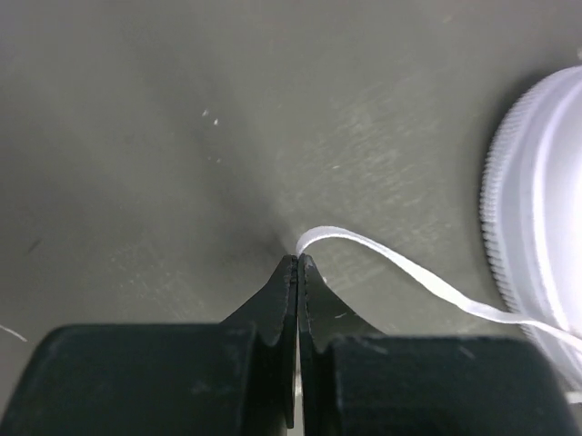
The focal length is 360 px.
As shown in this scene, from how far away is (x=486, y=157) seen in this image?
0.173m

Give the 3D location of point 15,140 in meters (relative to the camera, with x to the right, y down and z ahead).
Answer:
(-0.100, -0.028, 0.126)

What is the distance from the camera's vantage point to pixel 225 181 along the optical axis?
0.479 ft

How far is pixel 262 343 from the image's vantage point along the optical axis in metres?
0.041

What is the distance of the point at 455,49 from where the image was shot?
0.158 metres

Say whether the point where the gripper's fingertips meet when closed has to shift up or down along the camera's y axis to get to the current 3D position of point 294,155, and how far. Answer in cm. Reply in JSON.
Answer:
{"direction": "up", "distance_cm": 4.6}

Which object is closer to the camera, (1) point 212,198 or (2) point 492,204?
(1) point 212,198

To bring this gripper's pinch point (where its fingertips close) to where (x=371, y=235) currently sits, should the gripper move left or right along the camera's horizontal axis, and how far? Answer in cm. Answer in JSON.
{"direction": "right", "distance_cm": 3.5}

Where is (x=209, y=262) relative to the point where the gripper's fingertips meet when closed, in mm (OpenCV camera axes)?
(-38, 0, 3)

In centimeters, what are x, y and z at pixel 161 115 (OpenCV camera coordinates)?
(-5.1, -3.9, 13.5)

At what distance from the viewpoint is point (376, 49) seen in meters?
0.149

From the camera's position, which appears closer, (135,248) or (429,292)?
(135,248)

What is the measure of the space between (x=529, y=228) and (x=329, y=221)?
0.089 meters

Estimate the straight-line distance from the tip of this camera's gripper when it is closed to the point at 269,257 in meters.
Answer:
0.015

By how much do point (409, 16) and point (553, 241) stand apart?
114mm

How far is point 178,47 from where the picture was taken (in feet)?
0.432

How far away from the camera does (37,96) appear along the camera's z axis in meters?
0.125

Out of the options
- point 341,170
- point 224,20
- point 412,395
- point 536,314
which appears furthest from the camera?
point 536,314

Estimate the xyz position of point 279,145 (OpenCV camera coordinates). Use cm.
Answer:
(-0.7, -3.0, 14.8)

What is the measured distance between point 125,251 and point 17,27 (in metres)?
0.085

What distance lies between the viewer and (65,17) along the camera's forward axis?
0.122 m

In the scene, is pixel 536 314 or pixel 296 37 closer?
pixel 296 37

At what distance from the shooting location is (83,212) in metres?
0.136

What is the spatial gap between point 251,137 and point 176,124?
0.029 meters

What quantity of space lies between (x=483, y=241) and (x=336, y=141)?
0.096 m

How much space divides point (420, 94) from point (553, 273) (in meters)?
0.101

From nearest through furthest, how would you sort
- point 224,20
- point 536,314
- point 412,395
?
1. point 412,395
2. point 224,20
3. point 536,314
